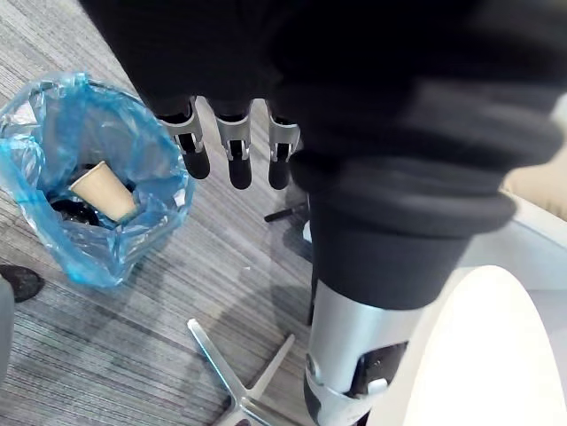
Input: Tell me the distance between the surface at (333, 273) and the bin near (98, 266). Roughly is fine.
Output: ~50 cm
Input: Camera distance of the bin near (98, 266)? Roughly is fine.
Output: I'd estimate 44 cm.
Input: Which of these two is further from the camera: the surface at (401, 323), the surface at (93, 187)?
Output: The surface at (93, 187) sits farther back.
